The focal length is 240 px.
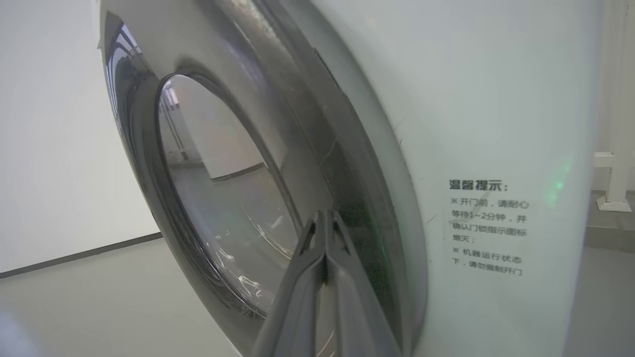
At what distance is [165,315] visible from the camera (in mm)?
932

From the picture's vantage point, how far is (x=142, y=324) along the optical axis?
898 mm

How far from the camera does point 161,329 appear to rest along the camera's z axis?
2.807 ft

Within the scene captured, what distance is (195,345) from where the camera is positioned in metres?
0.751

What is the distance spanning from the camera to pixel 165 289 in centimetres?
108.1

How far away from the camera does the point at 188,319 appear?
876mm
